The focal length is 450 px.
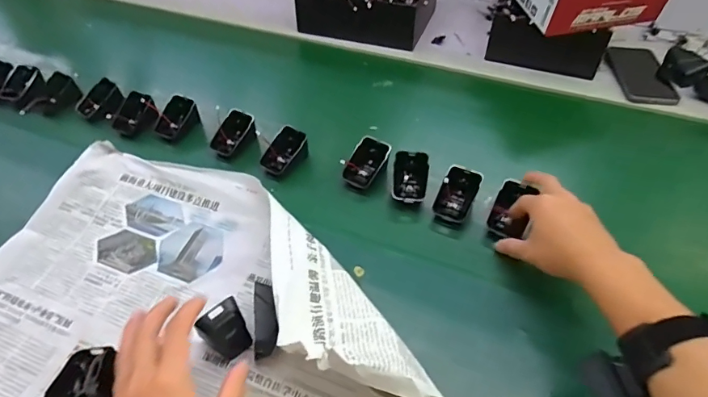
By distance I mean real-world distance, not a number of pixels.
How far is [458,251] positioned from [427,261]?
40 millimetres

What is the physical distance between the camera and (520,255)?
0.468m

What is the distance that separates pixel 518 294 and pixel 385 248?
0.508 ft

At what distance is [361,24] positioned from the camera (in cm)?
78.2

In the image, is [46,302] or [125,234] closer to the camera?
[46,302]

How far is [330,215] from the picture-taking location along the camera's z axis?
571mm

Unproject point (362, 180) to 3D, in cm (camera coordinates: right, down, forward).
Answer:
(1.1, -2.4, 60.2)

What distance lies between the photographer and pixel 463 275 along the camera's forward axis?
1.646ft

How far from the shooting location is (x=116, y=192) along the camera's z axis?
0.577 m

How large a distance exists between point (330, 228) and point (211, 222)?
0.146 meters

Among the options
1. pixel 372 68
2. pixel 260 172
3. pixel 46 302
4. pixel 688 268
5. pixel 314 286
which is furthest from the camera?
pixel 688 268

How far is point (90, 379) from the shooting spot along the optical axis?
378mm

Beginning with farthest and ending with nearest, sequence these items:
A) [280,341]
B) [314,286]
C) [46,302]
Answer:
[46,302] > [314,286] > [280,341]

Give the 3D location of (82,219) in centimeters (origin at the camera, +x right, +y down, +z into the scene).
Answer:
(-33.6, 2.7, 55.6)

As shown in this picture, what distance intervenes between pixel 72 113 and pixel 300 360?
0.556m

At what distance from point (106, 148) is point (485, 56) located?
624mm

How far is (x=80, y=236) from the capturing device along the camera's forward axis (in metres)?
0.545

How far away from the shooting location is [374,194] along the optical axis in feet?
1.992

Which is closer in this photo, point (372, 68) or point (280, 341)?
point (280, 341)

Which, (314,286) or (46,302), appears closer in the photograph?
(314,286)

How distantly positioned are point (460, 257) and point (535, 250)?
0.317 feet

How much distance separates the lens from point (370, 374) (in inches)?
14.74

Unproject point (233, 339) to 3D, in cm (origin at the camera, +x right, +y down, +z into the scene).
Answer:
(-11.4, 13.4, 42.7)
